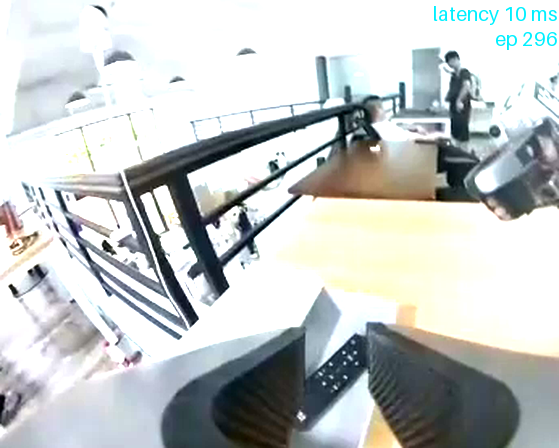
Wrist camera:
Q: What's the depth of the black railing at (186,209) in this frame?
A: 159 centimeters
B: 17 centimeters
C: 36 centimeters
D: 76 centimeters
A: D
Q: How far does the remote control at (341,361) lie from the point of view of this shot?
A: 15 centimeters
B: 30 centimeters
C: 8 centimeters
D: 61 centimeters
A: B
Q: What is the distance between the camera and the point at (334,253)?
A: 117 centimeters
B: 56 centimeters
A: B
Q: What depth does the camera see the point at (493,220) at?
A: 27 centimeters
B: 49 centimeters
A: B
